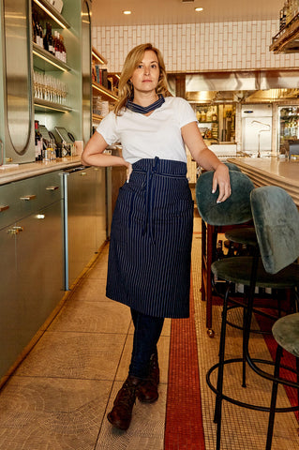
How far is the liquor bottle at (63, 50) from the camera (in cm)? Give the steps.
Endpoints: (61, 35), (64, 62)
Actual size ≈ 28.7 cm
Size in pixels = √((64 - 61)² + (62 - 35)²) = 27 px
Focal length ≈ 480 px
Distance from the camera = focal length × actual size / size in pixels = 480 × 28.7 / 27 = 510.2 cm
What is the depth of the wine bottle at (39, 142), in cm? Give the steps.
Endpoints: (37, 120), (39, 160)
Actual size ≈ 32.8 cm
Size in pixels = √((39 - 37)² + (160 - 120)²) = 40 px
Distance from the camera = focal length × actual size / size in pixels = 480 × 32.8 / 40 = 393.6 cm
